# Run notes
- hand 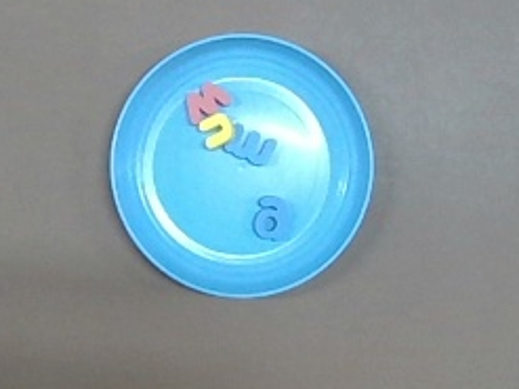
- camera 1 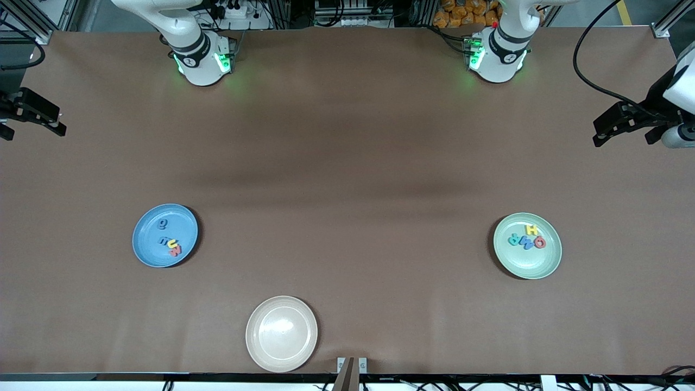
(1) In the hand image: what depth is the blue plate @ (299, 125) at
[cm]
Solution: 62.8 cm.
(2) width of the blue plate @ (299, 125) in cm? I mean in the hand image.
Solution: 20.0 cm.
